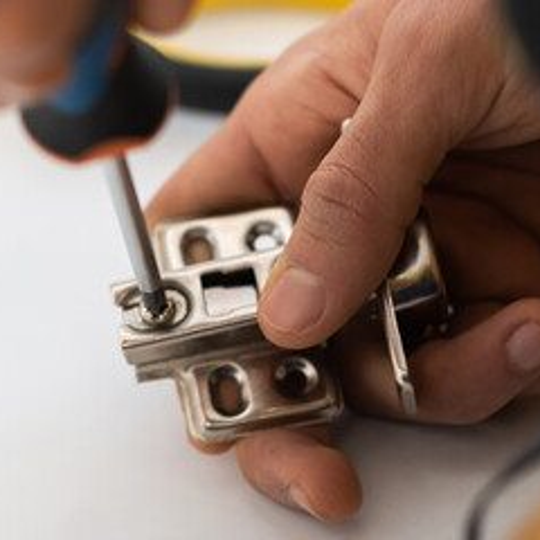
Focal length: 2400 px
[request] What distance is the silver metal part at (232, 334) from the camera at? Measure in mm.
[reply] 522
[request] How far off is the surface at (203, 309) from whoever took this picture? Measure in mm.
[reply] 520
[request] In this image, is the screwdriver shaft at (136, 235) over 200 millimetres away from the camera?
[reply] yes
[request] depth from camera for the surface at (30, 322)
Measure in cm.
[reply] 58.4
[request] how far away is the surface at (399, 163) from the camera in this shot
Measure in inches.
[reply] 21.0
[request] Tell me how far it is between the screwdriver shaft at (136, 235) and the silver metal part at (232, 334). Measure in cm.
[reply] 4.7
